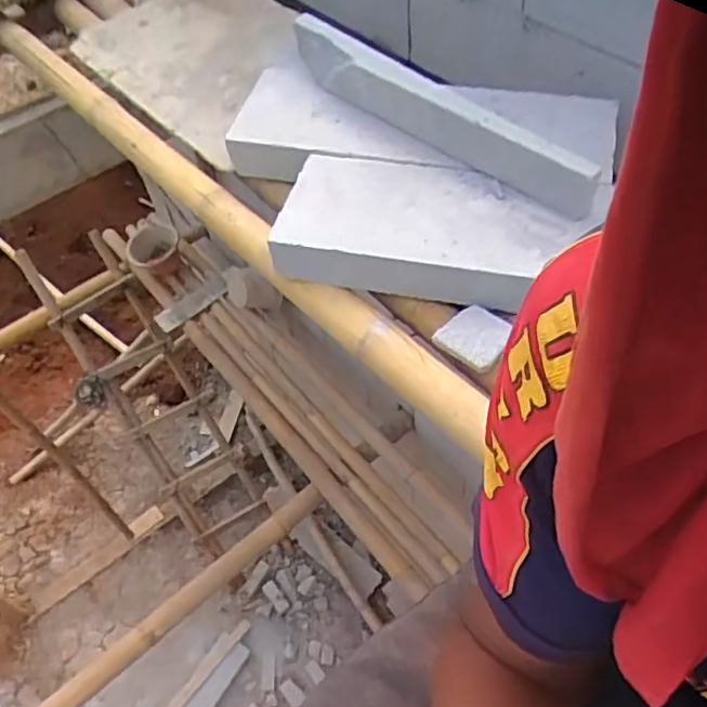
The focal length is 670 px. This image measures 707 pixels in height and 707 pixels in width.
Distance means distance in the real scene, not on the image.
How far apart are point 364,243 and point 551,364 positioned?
0.661 m

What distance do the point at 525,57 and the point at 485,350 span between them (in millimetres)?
611

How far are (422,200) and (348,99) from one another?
10.34 inches

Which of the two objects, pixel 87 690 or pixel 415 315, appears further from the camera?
pixel 87 690

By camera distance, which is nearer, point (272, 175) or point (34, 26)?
point (272, 175)

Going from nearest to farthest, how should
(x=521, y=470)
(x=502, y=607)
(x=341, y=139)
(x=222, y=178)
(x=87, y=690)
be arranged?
(x=521, y=470) < (x=502, y=607) < (x=341, y=139) < (x=222, y=178) < (x=87, y=690)

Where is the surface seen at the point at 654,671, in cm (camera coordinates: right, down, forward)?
(12.3, 13.0, 27.4)

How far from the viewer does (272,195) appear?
1.156 metres

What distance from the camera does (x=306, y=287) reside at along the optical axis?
0.967 meters

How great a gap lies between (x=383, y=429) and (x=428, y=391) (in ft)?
6.344

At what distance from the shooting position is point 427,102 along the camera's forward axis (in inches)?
38.52

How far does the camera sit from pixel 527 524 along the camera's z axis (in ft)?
1.027

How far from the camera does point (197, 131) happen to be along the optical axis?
46.66 inches

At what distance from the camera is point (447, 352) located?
88.9 cm

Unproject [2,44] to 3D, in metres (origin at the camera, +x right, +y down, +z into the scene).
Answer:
(-0.870, -0.766, 1.646)

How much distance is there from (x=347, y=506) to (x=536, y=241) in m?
1.870

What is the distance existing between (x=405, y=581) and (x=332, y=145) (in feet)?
5.949

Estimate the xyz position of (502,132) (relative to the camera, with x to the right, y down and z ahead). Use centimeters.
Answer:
(20.6, -30.4, 90.7)

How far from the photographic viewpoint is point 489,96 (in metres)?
1.044

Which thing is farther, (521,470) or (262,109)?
(262,109)

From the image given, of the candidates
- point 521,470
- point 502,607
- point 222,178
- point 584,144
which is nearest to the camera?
point 521,470

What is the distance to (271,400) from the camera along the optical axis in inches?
111.34

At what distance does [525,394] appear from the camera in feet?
0.901
